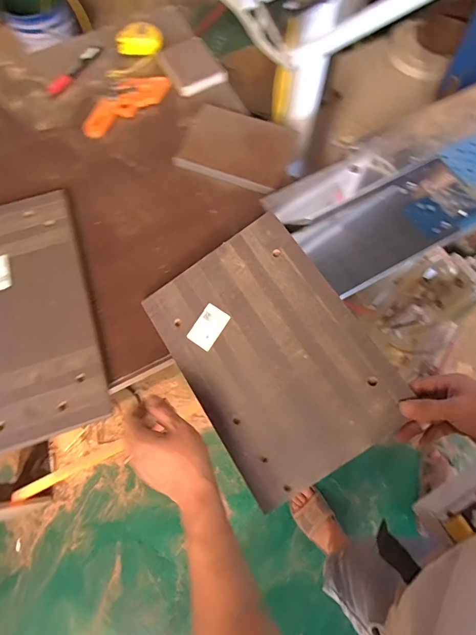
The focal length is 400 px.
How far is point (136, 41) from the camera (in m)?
0.794
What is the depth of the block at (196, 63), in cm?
78.6
